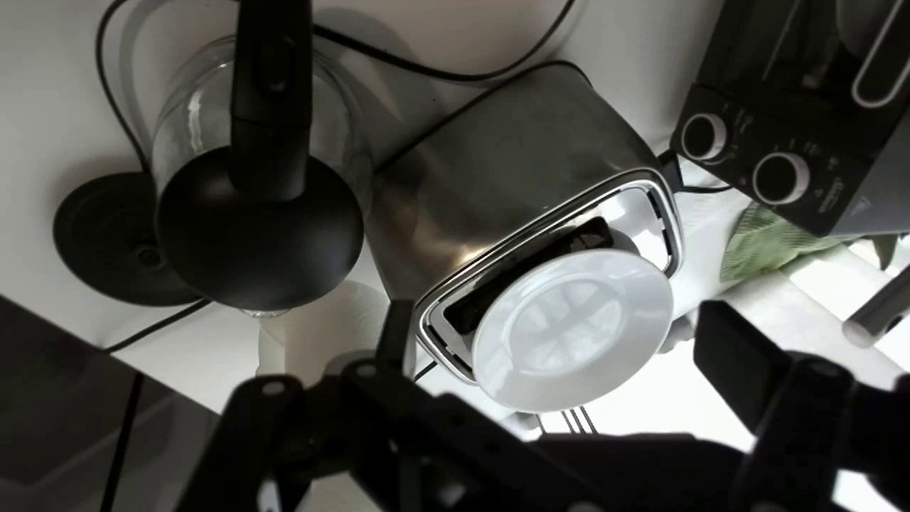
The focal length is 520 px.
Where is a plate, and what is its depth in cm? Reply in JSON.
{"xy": [571, 331], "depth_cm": 43.6}
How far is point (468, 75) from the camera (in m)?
0.472
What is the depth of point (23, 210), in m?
0.443
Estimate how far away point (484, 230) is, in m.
0.392
